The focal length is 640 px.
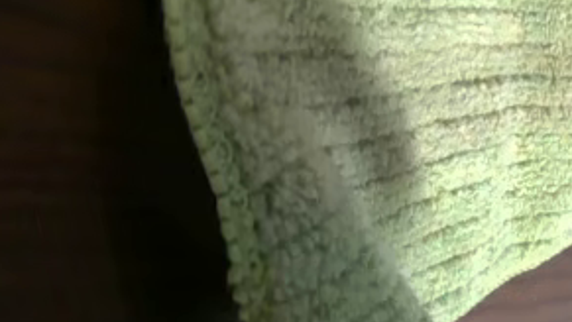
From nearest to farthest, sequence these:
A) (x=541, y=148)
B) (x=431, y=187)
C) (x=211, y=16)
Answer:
(x=211, y=16)
(x=431, y=187)
(x=541, y=148)

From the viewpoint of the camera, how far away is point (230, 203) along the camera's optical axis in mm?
81

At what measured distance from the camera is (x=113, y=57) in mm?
77

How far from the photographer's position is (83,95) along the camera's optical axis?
76 mm

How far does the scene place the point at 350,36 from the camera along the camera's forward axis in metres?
0.100

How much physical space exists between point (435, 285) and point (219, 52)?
0.242 ft

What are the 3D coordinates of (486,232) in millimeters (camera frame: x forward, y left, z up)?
(141, -46, -17)

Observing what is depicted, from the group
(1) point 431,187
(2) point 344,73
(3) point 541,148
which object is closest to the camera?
(2) point 344,73

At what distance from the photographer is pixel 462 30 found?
0.124m

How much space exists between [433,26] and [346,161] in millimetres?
33

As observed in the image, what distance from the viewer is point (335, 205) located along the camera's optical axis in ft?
0.295

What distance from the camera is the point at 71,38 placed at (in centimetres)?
7.4

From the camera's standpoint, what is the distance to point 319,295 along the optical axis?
0.083 m

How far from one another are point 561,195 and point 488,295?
0.033 m

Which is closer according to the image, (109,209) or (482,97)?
(109,209)

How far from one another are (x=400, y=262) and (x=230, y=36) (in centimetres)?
5.9

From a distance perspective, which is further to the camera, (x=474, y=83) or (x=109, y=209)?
(x=474, y=83)

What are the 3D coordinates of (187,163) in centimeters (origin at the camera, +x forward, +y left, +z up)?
(8.7, 1.2, 0.0)

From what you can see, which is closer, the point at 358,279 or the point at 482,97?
the point at 358,279

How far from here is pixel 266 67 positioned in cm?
8.6

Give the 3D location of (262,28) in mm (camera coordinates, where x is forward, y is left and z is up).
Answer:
(85, 3, 17)
